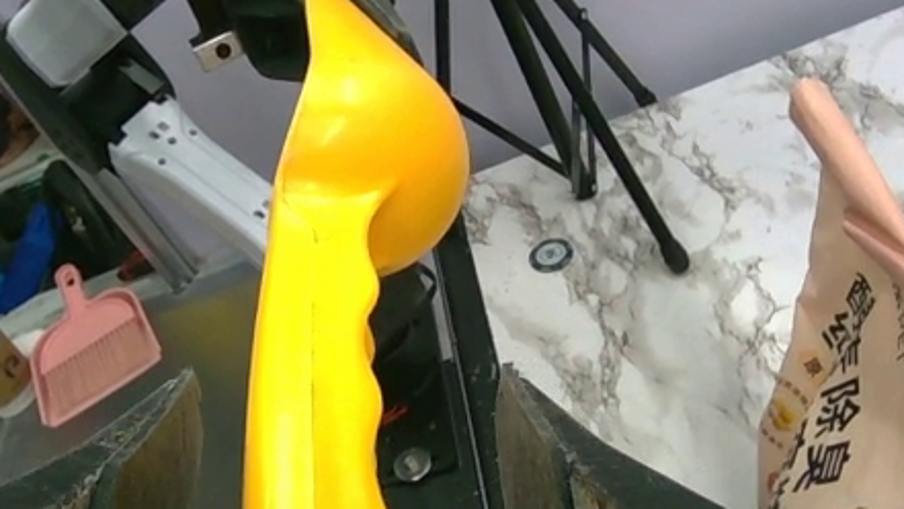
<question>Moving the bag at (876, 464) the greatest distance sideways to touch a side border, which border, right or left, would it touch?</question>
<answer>left</answer>
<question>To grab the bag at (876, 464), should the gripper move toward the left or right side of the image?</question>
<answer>right</answer>
